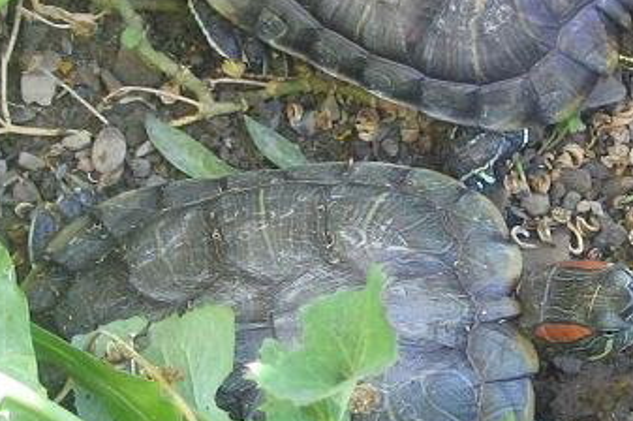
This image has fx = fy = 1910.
**Question:** What's the range from the camera to the turtle shell located at x=310, y=262? (in cm) Reply in plain English.
**Answer:** The turtle shell located at x=310, y=262 has a depth from the camera of 82.5 cm.

